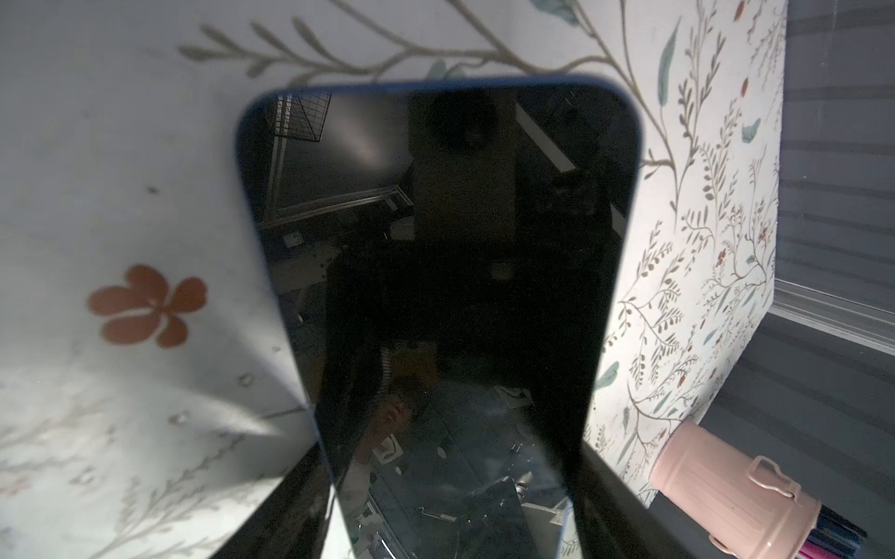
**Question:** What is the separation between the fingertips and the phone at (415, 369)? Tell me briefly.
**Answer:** The phone at (415, 369) is located 0.027 meters from the end effector's fingertips.

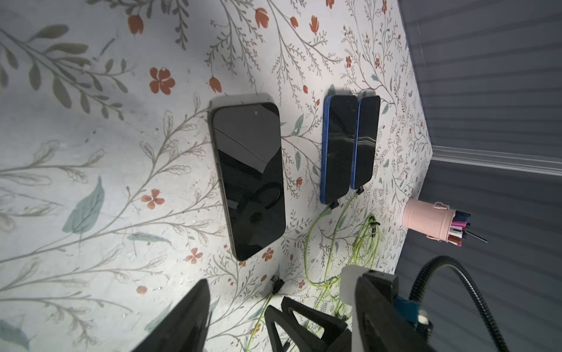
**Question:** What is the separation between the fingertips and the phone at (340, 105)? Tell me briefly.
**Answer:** The phone at (340, 105) is located 0.240 meters from the end effector's fingertips.

